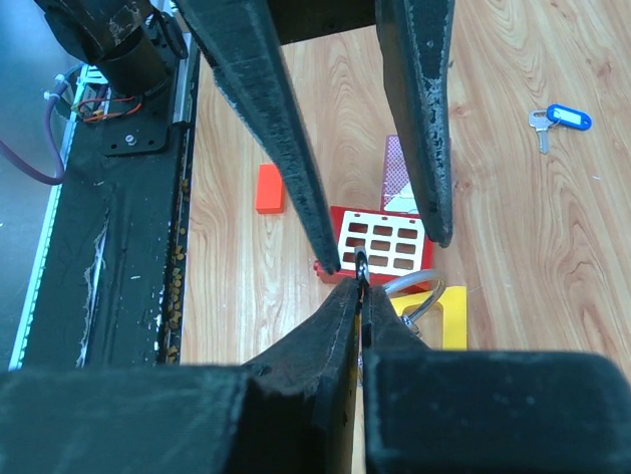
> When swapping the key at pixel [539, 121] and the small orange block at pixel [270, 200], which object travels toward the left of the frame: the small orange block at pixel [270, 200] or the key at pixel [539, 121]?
the key
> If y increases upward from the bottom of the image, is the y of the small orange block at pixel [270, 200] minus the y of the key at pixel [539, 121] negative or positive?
negative
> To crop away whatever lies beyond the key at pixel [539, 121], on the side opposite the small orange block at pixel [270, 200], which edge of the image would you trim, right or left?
right
